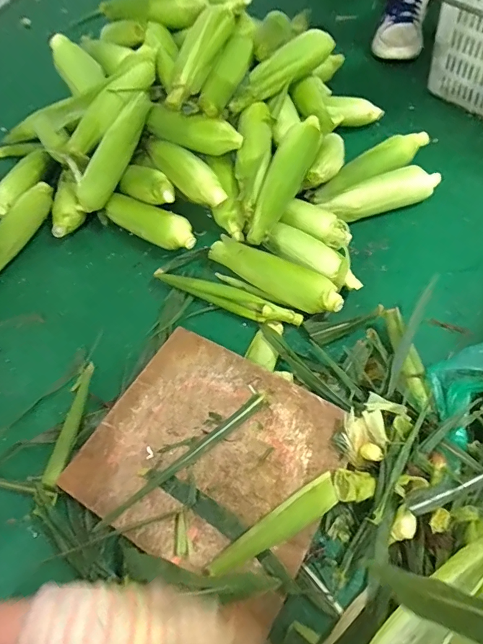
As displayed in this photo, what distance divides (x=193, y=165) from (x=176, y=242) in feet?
0.44

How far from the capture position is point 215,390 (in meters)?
0.56

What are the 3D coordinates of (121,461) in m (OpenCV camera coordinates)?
(-0.150, 0.175, 0.513)

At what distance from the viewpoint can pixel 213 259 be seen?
669 mm

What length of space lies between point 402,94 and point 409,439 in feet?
2.61

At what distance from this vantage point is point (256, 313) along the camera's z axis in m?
0.62

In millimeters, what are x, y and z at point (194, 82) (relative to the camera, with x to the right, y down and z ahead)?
(-79, -403, 688)

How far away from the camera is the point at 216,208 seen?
2.271 feet

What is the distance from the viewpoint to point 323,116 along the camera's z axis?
768mm

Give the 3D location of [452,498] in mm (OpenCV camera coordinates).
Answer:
(219, 183, 424)

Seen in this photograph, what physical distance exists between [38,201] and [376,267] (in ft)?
2.08

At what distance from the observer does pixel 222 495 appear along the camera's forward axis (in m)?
0.48

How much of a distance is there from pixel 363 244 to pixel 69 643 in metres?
0.62

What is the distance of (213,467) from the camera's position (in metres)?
0.50

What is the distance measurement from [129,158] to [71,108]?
14.2cm

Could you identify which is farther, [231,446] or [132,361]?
[132,361]

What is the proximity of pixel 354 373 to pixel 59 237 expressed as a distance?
0.57 m

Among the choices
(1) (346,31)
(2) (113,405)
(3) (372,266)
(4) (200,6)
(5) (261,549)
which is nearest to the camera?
(5) (261,549)

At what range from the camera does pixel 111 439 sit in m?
0.53

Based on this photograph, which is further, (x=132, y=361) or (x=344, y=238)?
(x=344, y=238)

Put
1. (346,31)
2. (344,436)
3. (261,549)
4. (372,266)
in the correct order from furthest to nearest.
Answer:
(346,31) → (372,266) → (344,436) → (261,549)

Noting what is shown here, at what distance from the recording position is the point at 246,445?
512 millimetres

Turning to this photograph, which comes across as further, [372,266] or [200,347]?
[372,266]
